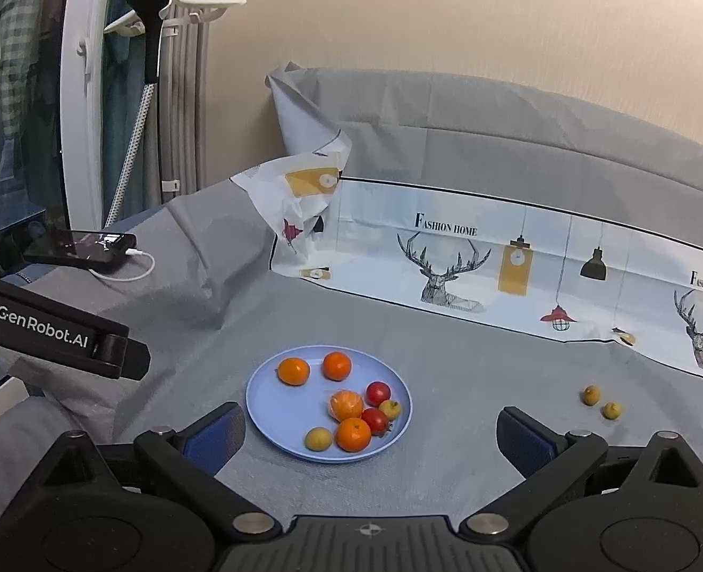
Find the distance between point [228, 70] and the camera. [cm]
That's 101.0 centimeters.
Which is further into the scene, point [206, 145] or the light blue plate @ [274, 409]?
That's point [206, 145].
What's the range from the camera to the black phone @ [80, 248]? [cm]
Estimated at 40.9 centimeters.
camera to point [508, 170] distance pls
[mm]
Its depth is about 708 millimeters.
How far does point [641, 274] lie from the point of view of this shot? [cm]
It's about 64.3 centimeters away.
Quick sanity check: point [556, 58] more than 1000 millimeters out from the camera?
No.
